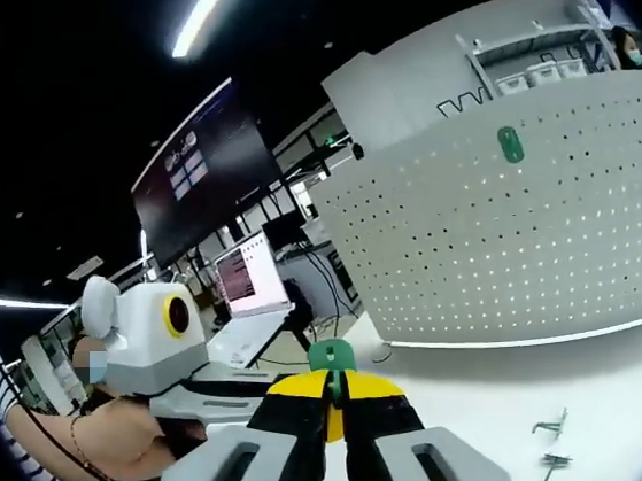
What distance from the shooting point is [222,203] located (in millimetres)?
612

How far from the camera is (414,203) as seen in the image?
32.8cm

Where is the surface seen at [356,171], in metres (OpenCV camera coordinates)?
(0.055, -0.109, 0.368)

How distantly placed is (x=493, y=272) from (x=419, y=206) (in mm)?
147

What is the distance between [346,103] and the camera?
258.9cm

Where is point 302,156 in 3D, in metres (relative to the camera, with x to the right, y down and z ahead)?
(-0.337, -1.509, 4.180)

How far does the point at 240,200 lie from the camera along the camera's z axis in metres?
0.592

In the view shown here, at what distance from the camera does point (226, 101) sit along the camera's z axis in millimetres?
531

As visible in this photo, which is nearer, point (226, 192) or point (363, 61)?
point (226, 192)

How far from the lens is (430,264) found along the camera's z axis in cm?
35.0

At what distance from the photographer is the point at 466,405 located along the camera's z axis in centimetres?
24.4

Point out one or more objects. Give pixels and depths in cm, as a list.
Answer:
- green mounting plate (329,355): 12.0 cm

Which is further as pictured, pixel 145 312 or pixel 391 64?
pixel 391 64

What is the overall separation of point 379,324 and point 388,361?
0.271 feet

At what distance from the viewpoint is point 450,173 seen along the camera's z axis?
274 millimetres

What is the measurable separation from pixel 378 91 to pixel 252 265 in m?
2.533

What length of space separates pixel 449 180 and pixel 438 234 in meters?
0.082

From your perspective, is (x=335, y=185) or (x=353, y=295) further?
(x=353, y=295)
